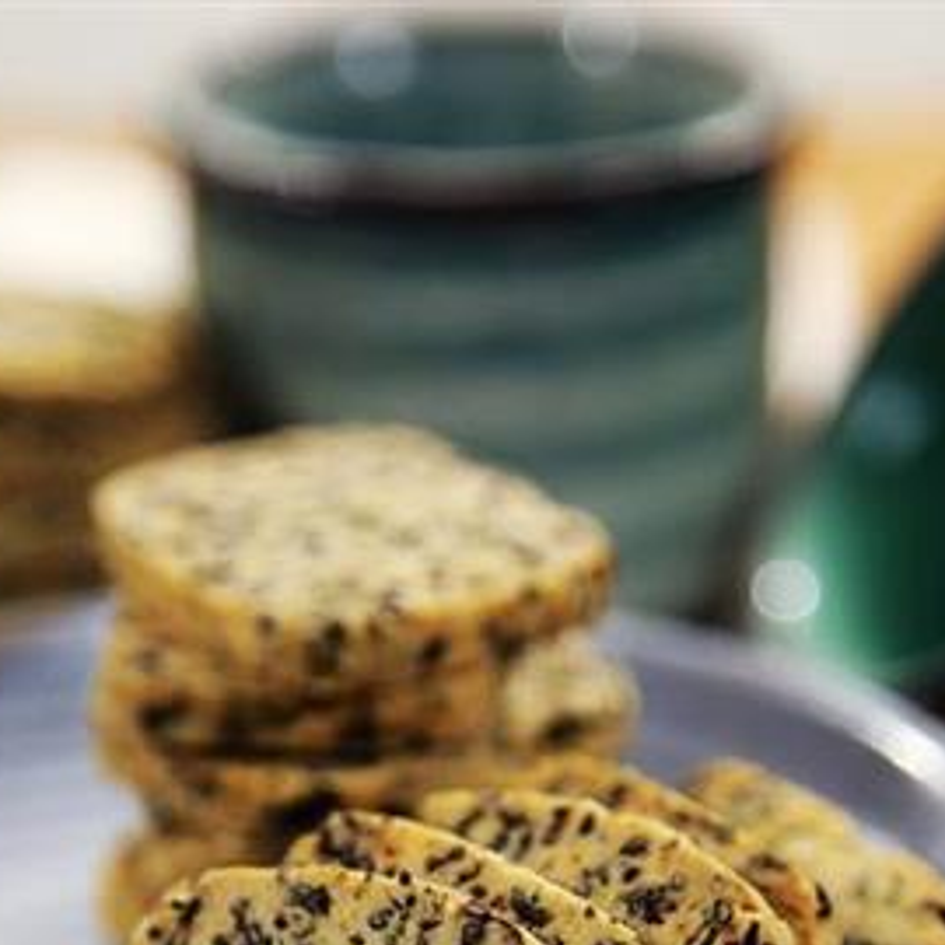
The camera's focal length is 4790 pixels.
Prompt: What would the teal ceramic mug @ 502,264 measure tip to tip, in cm? Just the number.
Response: 8.0

Prompt: What's the z-distance of the bowl rim @ 474,166 from the camera, in cm? Just the number.
Response: 57.2

Prompt: Where along the depth axis is the teal ceramic mug @ 502,264, counting from the camera, in cm? Just the number.
Response: 57.6

Prompt: How long is the bowl rim @ 474,166, measured along its longest visible side, in cm? Just the number.
Response: 7.4

Prompt: how far away is the black sesame cookie @ 285,775 from the camera in this shot
Give it in cm. Just the number.
Response: 47.0

